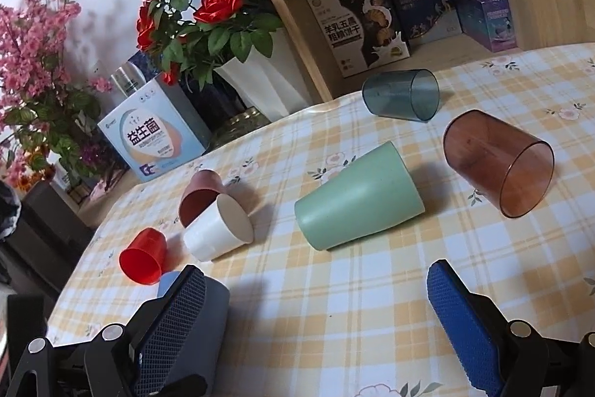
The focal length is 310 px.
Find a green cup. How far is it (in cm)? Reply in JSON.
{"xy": [374, 195], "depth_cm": 24.9}
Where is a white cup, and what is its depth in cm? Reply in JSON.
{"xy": [221, 229], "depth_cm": 31.9}
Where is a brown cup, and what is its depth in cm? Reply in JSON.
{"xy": [505, 162], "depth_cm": 19.7}
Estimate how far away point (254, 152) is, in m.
0.543
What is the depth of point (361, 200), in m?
0.253
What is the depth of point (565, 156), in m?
0.236
